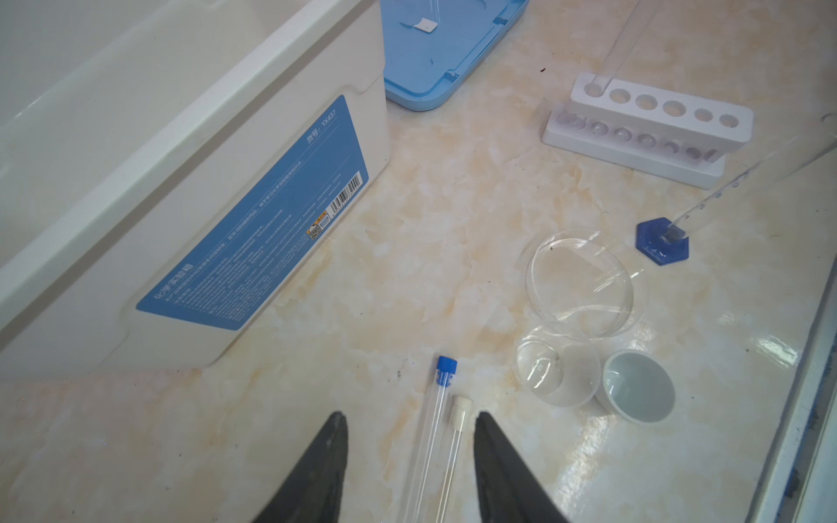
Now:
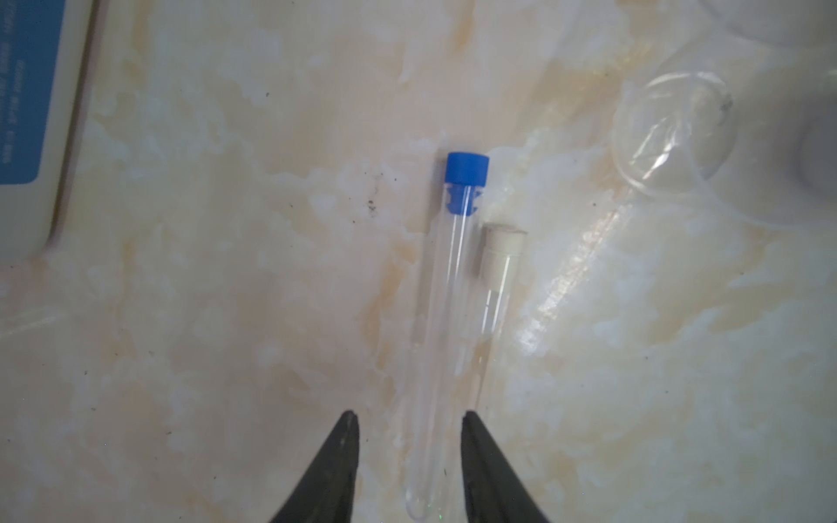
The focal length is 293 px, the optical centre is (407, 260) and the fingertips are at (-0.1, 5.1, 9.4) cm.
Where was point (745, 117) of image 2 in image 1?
[565, 365]
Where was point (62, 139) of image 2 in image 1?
[257, 313]
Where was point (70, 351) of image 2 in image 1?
[179, 436]
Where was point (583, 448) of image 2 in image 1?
out of view
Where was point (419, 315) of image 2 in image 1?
[415, 444]
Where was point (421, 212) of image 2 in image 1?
[424, 382]
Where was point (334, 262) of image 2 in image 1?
[372, 402]
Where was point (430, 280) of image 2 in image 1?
[423, 422]
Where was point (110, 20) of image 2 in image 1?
[301, 271]
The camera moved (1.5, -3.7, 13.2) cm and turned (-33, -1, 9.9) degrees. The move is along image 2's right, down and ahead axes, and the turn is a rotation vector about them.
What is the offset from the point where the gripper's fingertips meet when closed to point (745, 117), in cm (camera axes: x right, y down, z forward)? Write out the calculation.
Match in image 1: (565, 365)
Lens distortion: small
Without the rotation = (565, 365) rotated by (33, 1, -9.9) degrees = (571, 162)
Parallax in x = 571 − 745 = -174 px
Pixels from centre = 571 − 407 = 164 px
Depth = (focal length × move right − pixels from centre × move ahead) / parallax = (293 × 1.5 − 164 × 13.2) / (-174) = (439.5 − 2164.8) / (-174) = -1725.3 / (-174) = 9.9 cm
Right of the camera ≈ 11.4 cm
Down from the camera ≈ -4.5 cm
Offset = (right, down, depth) − fingertips = (11.4, -4.5, 9.9) − (-0.1, 5.1, 9.4) = (11.5, -9.6, 0.5) cm
Between the fingers? no
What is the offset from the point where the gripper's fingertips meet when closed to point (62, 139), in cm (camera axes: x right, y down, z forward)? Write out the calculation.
Match in image 1: (257, 313)
Lens distortion: small
Without the rotation = (257, 313) rotated by (33, 1, -9.9) degrees = (254, 165)
Parallax in x = 254 − 62 = 192 px
Pixels from centre = 254 − 407 = -153 px
Depth = (focal length × move right − pixels from centre × move ahead) / parallax = (293 × 1.5 − (-153) × 13.2) / 192 = (439.5 − (-2019.6)) / 192 = 2459.1 / 192 = 12.8 cm
Right of the camera ≈ -15.1 cm
Down from the camera ≈ -5.0 cm
Offset = (right, down, depth) − fingertips = (-15.1, -5.0, 12.8) − (-0.1, 5.1, 9.4) = (-15.0, -10.1, 3.4) cm
Between the fingers? no
